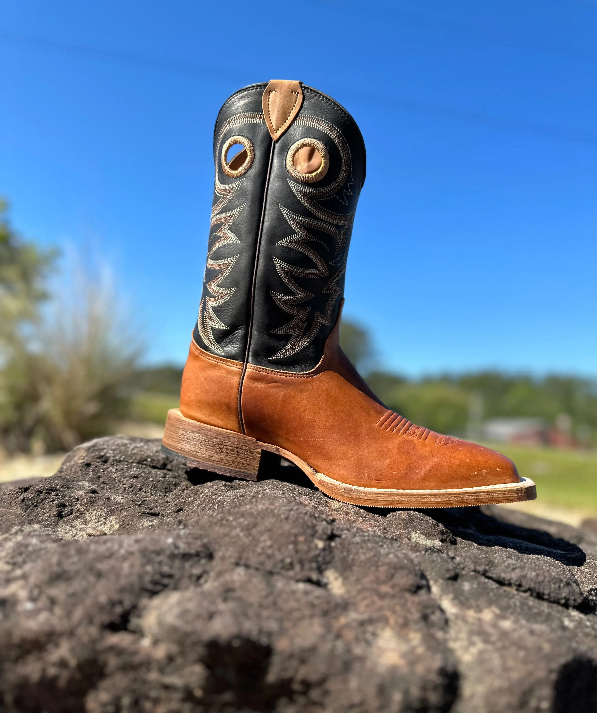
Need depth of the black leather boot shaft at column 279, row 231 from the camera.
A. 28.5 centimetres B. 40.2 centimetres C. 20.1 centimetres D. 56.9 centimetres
D
